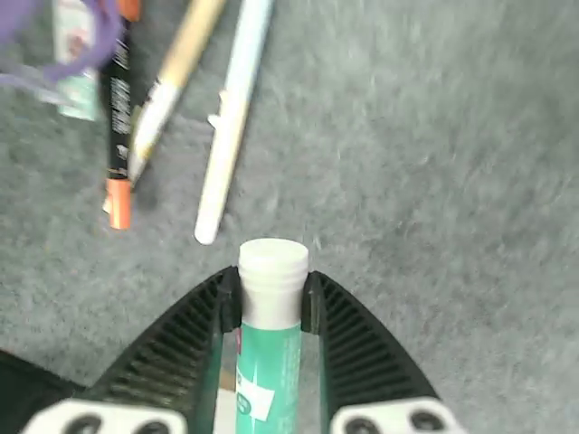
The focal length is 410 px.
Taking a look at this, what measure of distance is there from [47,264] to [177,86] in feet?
0.433

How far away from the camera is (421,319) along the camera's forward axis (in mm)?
260

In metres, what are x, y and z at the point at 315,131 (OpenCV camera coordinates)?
(0.009, -0.047, 0.222)

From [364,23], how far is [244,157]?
0.092m

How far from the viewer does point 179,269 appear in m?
0.244

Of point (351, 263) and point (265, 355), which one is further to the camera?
point (351, 263)

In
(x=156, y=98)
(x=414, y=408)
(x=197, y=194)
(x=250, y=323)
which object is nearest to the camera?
(x=414, y=408)

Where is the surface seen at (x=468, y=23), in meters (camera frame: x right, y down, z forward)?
(0.086, -0.098, 0.207)

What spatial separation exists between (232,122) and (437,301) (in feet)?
0.541

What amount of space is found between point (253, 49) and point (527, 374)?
0.268 m

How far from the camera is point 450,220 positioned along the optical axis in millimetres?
241

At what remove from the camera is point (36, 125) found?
0.216m

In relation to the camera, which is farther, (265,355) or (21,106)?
(21,106)

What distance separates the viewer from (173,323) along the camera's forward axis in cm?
10.4

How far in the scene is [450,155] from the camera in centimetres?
22.8

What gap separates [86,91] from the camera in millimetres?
198

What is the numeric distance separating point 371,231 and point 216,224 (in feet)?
0.295

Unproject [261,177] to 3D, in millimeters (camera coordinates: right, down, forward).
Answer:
(-21, -23, 229)

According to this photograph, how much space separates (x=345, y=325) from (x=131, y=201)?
16.6 cm

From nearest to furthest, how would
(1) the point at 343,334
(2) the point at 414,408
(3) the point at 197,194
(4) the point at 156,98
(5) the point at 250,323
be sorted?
(2) the point at 414,408 → (1) the point at 343,334 → (5) the point at 250,323 → (4) the point at 156,98 → (3) the point at 197,194

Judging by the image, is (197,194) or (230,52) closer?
(230,52)

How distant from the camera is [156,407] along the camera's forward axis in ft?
0.258

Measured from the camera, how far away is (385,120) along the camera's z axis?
0.726 ft
